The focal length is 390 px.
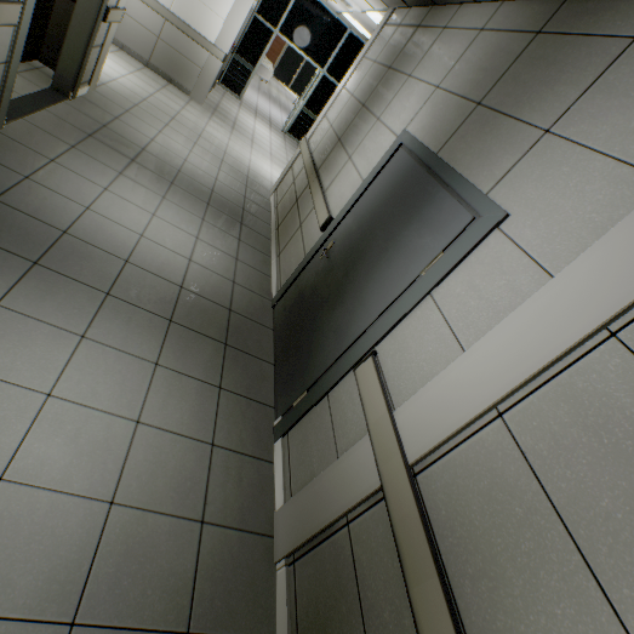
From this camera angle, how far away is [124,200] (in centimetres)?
398

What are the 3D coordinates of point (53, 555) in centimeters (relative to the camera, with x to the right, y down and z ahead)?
(-115, 105, 172)

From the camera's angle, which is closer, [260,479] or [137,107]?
[260,479]

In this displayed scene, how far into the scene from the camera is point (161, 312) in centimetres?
318

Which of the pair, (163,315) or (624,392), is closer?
(624,392)

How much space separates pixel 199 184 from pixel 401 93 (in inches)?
116

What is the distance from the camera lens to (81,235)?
10.6 ft

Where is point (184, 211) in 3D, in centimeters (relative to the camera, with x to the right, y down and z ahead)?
(-158, -126, 460)

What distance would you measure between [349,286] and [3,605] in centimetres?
250

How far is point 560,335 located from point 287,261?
11.4 ft

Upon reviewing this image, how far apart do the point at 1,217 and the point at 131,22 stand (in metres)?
6.90

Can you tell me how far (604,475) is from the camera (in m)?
1.19

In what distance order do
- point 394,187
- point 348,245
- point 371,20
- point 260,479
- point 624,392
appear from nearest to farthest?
point 624,392 → point 260,479 → point 394,187 → point 348,245 → point 371,20

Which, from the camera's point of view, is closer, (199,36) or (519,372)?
(519,372)

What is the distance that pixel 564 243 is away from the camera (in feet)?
5.37

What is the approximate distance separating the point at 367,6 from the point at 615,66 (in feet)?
20.9

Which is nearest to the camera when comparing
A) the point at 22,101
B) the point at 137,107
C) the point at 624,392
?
the point at 624,392

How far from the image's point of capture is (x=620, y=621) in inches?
40.8

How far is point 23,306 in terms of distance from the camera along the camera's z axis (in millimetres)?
2457

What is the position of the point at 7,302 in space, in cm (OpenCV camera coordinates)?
(-193, -9, 241)

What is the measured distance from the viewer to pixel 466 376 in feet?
5.66

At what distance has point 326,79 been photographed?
36.7 ft

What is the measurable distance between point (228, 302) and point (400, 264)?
1.94 meters
